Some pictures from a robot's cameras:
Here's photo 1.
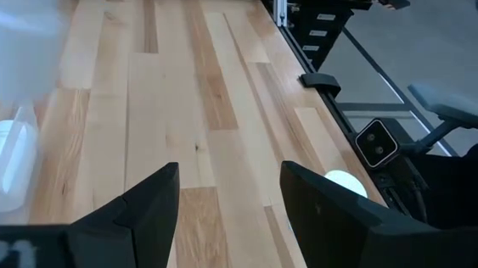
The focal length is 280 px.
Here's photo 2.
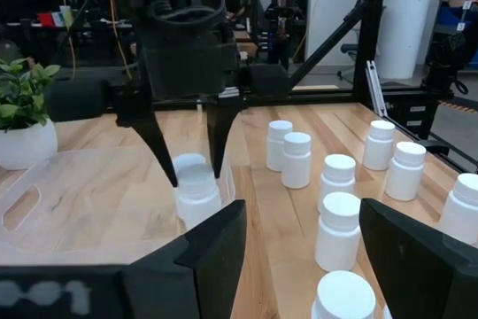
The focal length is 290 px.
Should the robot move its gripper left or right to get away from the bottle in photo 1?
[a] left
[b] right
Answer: [b] right
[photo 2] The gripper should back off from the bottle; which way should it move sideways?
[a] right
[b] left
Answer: [b] left
